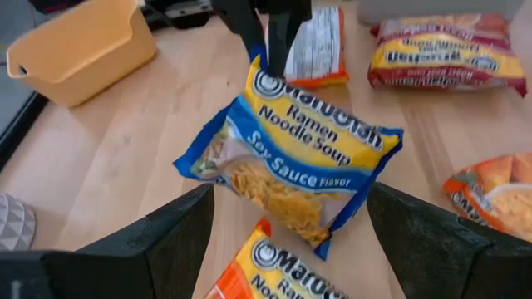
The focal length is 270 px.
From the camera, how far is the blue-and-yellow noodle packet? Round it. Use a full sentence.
The blue-and-yellow noodle packet is at a depth of 0.18 m.
